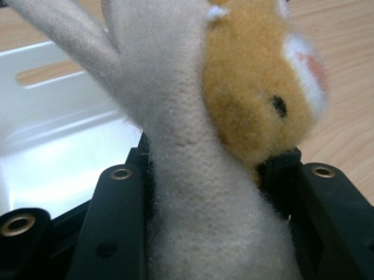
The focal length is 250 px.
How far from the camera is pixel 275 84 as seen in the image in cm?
6.8

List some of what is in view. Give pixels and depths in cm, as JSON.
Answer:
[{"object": "upright plush toy", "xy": [217, 117], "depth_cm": 7.2}]

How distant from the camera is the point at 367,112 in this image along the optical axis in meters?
0.349

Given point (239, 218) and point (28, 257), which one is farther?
point (239, 218)

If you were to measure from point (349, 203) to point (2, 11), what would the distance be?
1.487 feet

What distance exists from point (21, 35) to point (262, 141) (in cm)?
38.2

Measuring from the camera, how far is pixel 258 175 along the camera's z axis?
0.271 ft

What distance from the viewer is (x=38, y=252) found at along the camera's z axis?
0.055 metres

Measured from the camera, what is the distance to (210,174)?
0.071m

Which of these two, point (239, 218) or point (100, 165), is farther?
point (100, 165)

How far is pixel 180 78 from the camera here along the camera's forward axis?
7.1 centimetres

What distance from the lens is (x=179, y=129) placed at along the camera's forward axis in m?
0.072

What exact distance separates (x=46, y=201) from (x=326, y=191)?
0.835ft

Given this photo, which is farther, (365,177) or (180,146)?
(365,177)

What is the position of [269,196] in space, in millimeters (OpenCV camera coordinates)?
(28, 19, 84)

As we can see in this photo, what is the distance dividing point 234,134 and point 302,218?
0.105ft

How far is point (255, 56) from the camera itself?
0.225ft

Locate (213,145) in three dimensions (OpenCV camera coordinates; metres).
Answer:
(0.008, 0.001, 0.073)
